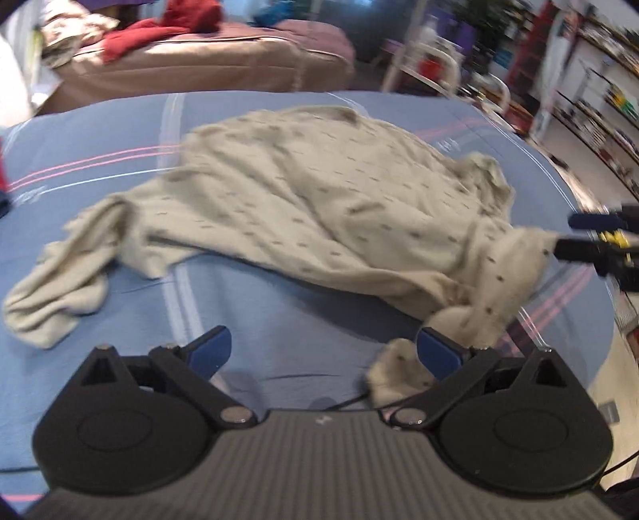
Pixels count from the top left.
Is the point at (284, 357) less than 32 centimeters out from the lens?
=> yes
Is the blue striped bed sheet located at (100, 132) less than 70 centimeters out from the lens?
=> yes
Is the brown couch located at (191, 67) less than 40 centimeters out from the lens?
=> no
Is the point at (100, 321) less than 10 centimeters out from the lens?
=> no
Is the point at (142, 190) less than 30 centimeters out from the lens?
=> yes
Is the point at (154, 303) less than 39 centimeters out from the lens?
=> yes
